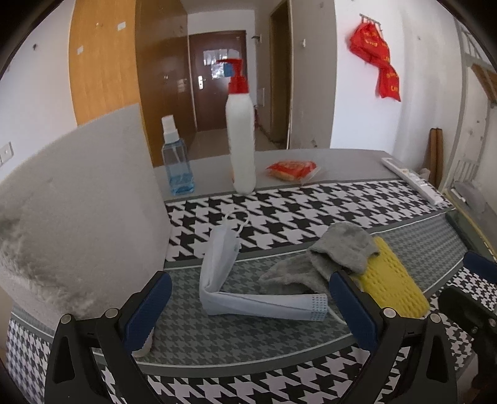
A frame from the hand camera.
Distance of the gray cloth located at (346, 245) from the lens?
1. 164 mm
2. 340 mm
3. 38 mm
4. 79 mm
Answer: 1
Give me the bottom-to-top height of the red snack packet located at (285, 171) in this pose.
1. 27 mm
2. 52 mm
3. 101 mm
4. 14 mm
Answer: 1
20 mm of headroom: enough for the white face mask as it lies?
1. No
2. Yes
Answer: 1
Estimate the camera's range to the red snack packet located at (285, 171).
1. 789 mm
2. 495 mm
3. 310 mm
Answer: 3
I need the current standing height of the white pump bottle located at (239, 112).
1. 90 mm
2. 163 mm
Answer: 2
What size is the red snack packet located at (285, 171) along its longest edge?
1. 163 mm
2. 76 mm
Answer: 2
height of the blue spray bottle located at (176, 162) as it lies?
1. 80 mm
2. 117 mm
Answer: 2
